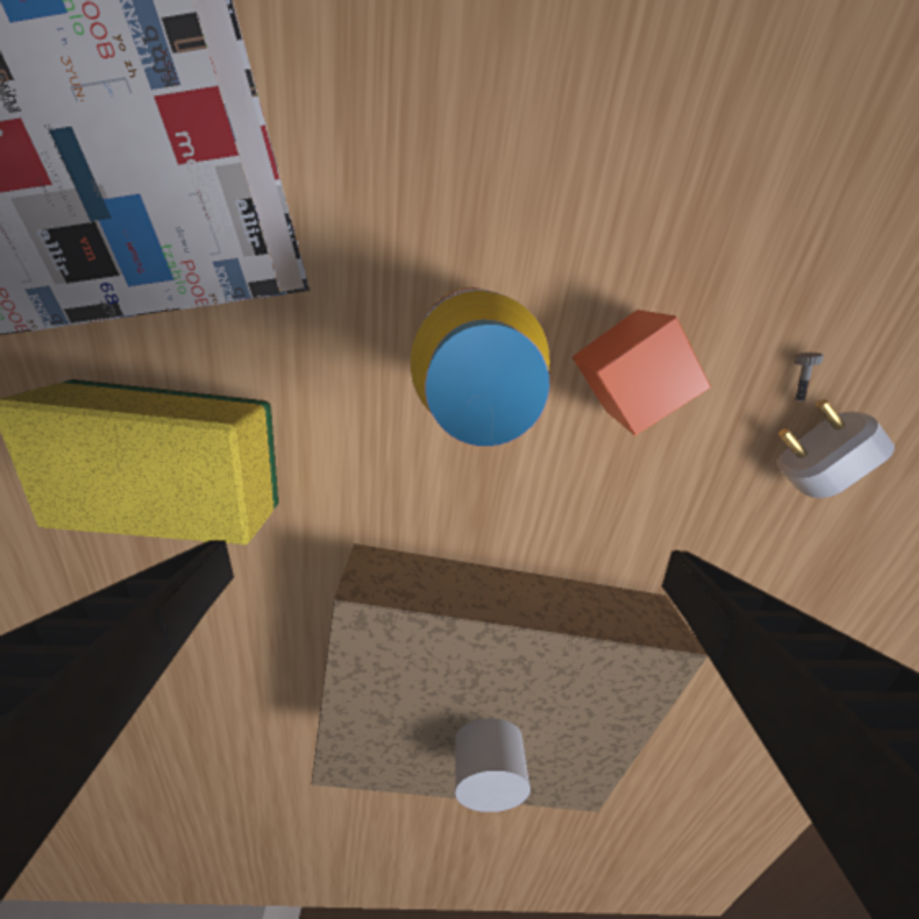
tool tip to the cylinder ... 163 mm.
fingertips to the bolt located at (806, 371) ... Right by 161 mm; up by 31 mm; forward by 98 mm.
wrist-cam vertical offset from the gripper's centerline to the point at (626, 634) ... Down by 99 mm.
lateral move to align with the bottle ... Right by 8 mm.
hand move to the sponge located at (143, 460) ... Left by 124 mm; up by 2 mm; forward by 64 mm.
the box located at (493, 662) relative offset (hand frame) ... Right by 20 mm; down by 110 mm; forward by 64 mm.
